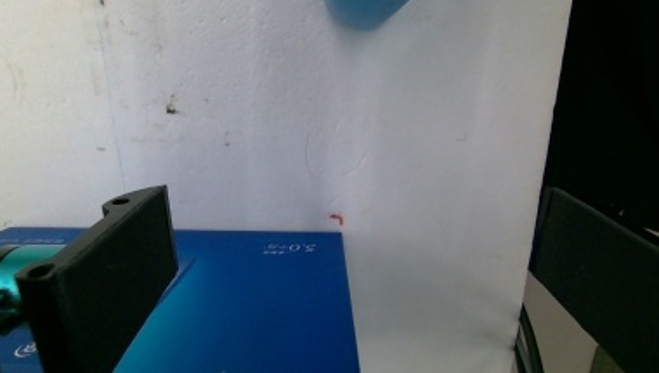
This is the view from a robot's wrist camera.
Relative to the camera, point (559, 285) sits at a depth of 9.1 centimeters.
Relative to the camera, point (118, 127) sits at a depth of 25.1 centimeters.
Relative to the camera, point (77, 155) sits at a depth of 25.5 centimeters.
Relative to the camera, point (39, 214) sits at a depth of 26.5 centimeters.
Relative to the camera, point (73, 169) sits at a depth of 25.7 centimeters.
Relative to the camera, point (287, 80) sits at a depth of 24.7 centimeters.
